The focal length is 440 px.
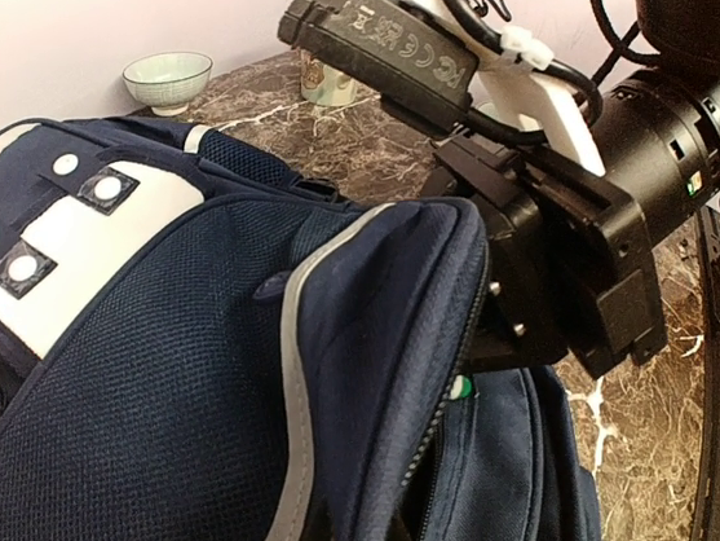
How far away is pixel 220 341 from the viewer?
140mm

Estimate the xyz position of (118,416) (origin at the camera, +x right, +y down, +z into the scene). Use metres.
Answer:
(-0.072, 0.043, 0.114)

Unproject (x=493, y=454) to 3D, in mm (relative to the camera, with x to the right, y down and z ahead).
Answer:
(49, 67, 149)

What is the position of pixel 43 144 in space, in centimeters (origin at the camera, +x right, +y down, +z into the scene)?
(-17.5, -7.1, 19.5)

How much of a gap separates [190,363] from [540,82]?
0.132m

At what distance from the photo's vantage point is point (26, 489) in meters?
0.091

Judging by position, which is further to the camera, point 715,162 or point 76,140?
point 76,140

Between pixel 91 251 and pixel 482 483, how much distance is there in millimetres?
175

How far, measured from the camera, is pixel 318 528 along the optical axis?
0.237 ft

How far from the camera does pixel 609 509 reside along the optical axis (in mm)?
226

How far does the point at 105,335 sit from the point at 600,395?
318 mm

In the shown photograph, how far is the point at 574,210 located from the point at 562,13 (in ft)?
2.040

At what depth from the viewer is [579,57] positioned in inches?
22.20

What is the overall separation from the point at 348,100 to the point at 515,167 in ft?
1.549

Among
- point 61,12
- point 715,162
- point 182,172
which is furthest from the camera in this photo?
point 61,12

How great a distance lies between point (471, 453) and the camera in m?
0.149

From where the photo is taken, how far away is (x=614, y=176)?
11.9cm

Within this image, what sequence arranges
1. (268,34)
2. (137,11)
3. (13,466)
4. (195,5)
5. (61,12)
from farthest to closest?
(268,34), (195,5), (137,11), (61,12), (13,466)

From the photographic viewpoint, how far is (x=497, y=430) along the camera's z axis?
6.12 inches

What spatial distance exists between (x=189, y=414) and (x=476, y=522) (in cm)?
10.2

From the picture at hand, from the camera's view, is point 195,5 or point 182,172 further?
point 195,5

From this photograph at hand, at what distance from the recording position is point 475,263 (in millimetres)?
91

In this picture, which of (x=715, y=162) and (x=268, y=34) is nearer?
(x=715, y=162)
